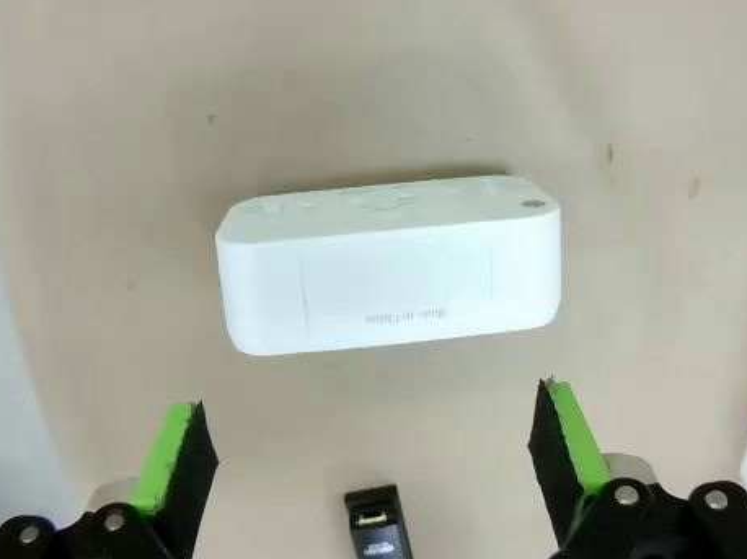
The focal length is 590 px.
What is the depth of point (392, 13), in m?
0.252
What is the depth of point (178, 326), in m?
0.301
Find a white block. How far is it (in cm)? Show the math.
Location: (388, 261)
Edge pixels: (220, 281), (560, 247)
Size in pixels = √((560 − 220)² + (281 − 247)²) = 342 px
True size ≈ 13.0 cm
Depth = focal length × true size / size in pixels = 590 × 13.0 / 342 = 22.4 cm
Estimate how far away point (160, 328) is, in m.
0.302
